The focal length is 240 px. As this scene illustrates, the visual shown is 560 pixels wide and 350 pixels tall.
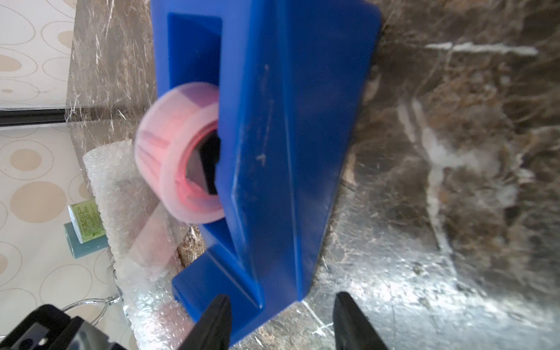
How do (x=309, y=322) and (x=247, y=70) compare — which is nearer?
(x=247, y=70)

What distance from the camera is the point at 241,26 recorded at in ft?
0.199

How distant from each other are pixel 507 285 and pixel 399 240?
0.038 meters

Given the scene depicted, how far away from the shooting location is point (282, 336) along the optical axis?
0.189m

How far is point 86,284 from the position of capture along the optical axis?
671 millimetres

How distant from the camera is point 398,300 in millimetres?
117

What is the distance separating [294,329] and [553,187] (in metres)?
0.164

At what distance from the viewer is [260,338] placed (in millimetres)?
212

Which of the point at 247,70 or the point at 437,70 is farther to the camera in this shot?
the point at 437,70

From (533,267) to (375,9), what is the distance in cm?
10.3

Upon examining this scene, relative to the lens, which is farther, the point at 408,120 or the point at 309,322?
the point at 309,322

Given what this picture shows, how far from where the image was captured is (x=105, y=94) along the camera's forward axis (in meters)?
0.363

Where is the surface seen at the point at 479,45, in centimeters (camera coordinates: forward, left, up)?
(7.7, -6.7, 4.0)

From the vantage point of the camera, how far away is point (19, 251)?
1.971ft

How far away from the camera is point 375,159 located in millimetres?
108

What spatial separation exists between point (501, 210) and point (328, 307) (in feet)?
0.343

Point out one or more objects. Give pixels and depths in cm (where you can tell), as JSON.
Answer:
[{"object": "wrap", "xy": [118, 180], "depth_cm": 26.4}, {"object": "blue tape dispenser", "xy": [275, 125]}]

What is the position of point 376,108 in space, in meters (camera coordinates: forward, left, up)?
(0.103, -0.043, 0.028)
